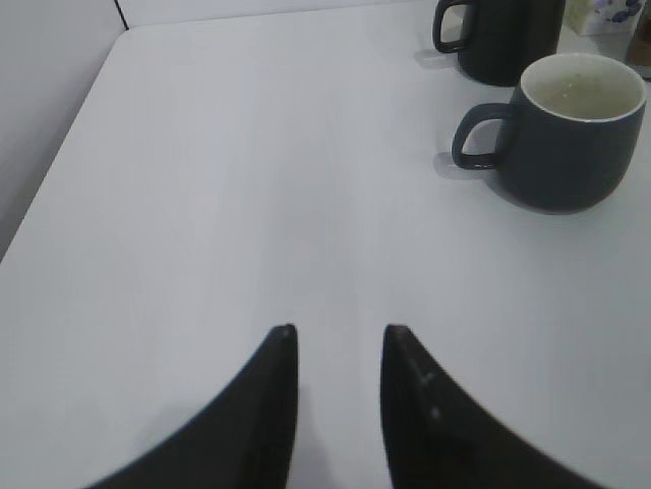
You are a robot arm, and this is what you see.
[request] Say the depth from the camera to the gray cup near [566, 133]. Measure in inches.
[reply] 12.8 in
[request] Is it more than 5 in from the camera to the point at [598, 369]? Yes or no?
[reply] yes
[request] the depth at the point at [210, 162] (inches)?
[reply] 17.2 in
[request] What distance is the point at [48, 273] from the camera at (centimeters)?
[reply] 36.9 cm
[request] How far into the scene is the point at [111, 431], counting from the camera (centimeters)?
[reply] 28.7 cm
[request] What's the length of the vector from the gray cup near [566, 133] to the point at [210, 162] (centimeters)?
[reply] 27.9 cm
